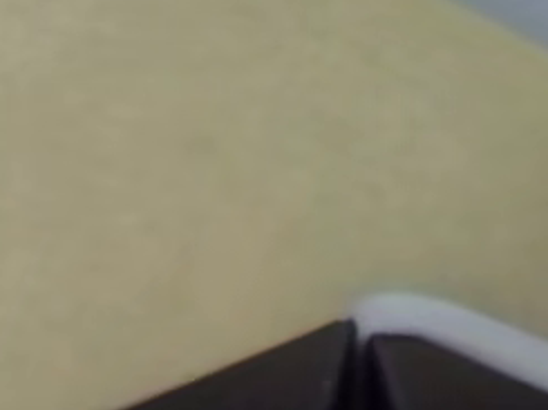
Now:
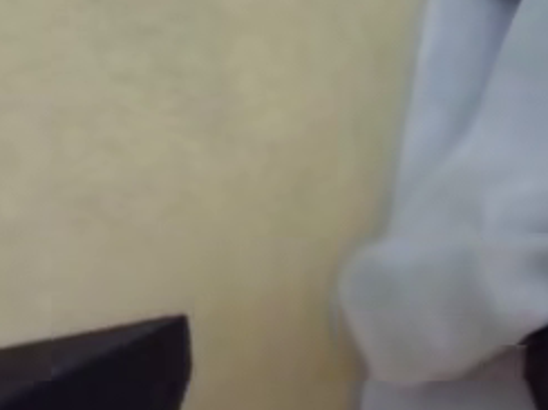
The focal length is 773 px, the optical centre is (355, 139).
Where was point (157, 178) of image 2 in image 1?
out of view
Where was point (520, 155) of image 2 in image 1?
out of view
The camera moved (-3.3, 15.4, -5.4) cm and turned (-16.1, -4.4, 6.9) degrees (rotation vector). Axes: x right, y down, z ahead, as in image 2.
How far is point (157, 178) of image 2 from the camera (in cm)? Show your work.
Match in image 1: out of view, so can't triangulate
Depth ≈ 15.7 cm
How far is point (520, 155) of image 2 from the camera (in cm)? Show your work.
Match in image 1: out of view, so can't triangulate
Depth ≈ 14.9 cm
